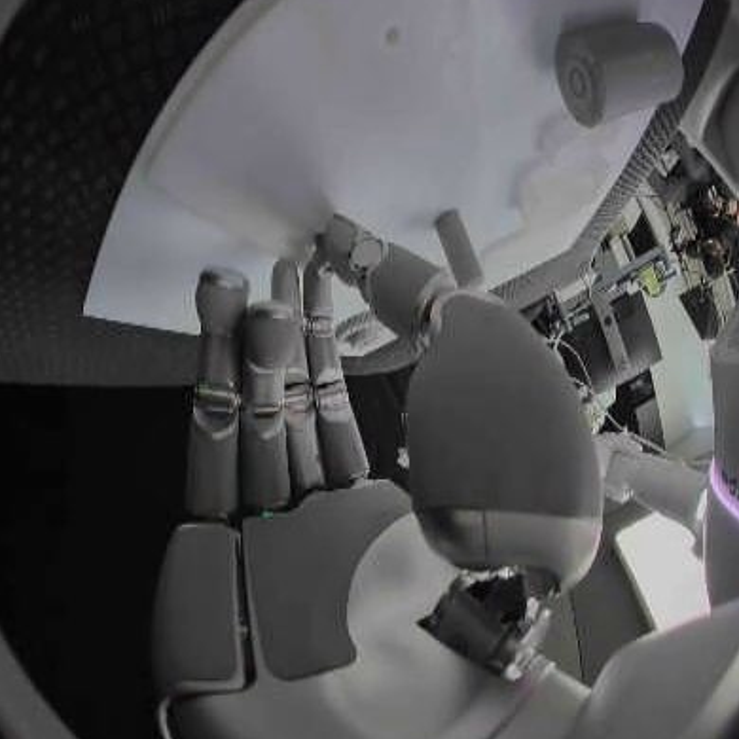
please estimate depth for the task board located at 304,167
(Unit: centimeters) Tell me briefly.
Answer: From the viewpoint of this photo, the task board located at 304,167 is 8.8cm away.
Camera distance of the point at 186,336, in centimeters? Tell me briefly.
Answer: The camera is separated from the point at 186,336 by 18.4cm.
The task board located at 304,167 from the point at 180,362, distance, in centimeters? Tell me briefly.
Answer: From the task board located at 304,167 to the point at 180,362 it is 22.6cm.
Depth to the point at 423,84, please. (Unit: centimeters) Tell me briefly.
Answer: The range from the camera to the point at 423,84 is 7.0cm.
